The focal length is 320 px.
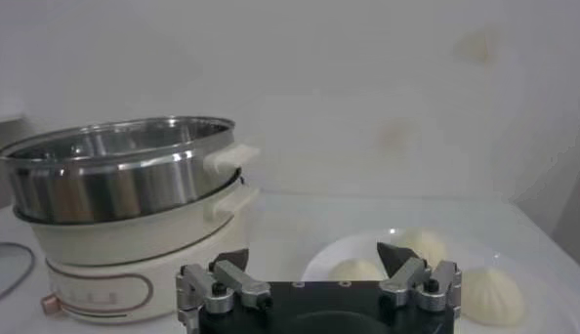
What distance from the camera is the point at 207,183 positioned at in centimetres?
40.7

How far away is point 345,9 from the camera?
2.186ft

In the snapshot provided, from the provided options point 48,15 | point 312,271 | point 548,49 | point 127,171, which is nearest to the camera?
point 127,171

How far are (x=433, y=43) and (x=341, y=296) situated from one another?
0.640 metres

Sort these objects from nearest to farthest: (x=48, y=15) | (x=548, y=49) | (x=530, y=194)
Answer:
(x=548, y=49), (x=530, y=194), (x=48, y=15)

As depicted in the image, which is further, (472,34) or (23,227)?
(23,227)

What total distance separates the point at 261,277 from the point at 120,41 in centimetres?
67.6

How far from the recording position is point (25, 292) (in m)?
0.485

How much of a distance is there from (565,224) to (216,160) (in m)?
0.767

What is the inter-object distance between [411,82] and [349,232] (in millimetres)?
343

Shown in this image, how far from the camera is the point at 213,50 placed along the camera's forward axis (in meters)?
0.753

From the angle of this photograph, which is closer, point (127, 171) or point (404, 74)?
point (127, 171)

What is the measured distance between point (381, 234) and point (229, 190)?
0.887 ft

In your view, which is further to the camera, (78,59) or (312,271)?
(78,59)

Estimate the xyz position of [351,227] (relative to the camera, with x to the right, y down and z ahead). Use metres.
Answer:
(0.118, 0.116, 0.614)

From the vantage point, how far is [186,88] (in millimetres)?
791

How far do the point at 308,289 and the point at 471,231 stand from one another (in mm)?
527

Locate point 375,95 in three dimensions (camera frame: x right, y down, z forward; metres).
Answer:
(0.186, -0.155, 0.697)

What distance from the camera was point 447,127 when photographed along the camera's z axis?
681mm

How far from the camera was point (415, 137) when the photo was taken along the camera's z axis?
70.1cm

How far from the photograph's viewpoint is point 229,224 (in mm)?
453

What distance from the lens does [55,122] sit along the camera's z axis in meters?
0.899

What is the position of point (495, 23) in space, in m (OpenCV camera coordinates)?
(0.396, -0.275, 0.611)
